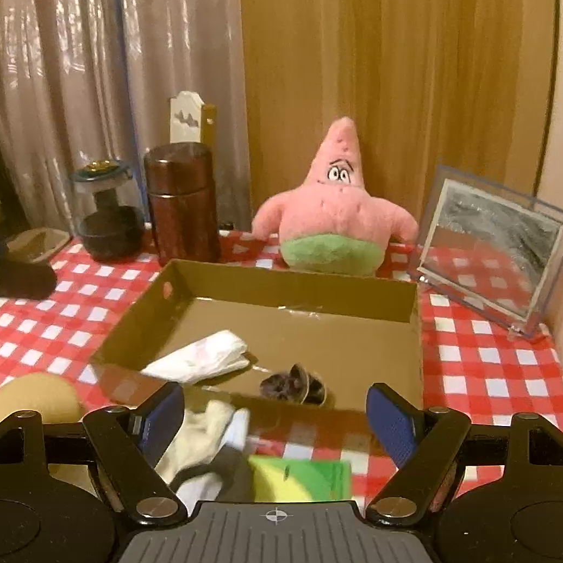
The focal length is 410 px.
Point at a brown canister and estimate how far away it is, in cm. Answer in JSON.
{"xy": [181, 192], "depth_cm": 58.2}
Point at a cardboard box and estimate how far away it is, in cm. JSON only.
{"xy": [353, 332], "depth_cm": 51.0}
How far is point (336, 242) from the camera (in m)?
0.55
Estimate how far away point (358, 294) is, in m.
0.51
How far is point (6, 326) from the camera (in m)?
0.54
